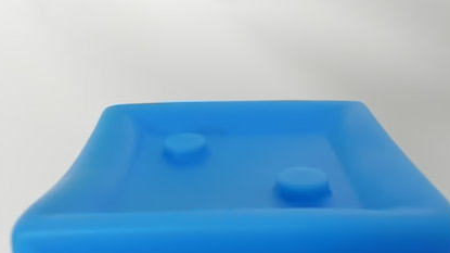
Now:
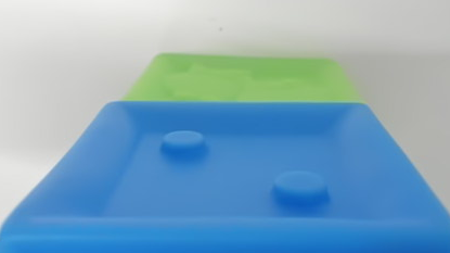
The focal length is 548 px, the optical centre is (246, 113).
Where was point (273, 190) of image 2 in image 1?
moved
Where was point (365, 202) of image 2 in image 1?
moved
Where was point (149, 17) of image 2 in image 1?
out of view
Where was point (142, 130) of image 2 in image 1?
moved
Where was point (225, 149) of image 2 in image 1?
moved
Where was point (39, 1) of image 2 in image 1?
out of view
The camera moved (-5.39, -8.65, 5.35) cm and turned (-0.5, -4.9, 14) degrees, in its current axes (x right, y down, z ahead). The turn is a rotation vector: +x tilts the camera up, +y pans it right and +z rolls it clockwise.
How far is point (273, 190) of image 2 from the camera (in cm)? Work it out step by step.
Same point in image 1: it moved, so can't triangulate
Depth ≈ 7.7 cm
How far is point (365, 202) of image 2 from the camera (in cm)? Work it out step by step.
Same point in image 1: it moved, so can't triangulate
Depth ≈ 7.6 cm
